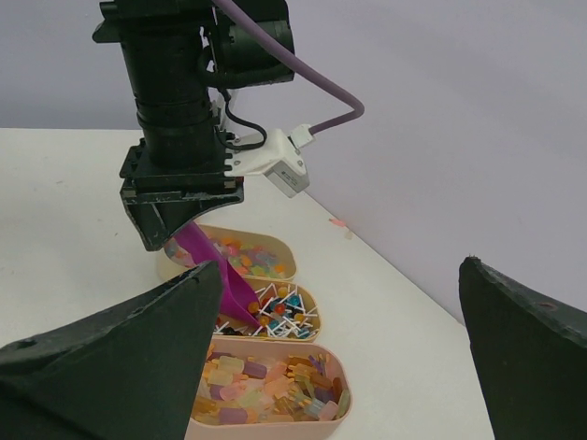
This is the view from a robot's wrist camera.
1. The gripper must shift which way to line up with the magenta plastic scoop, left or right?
left
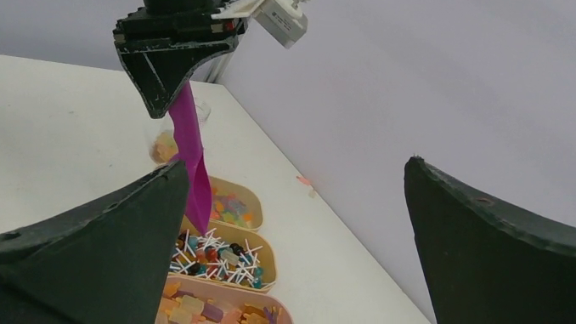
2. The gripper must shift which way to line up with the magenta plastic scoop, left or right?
left
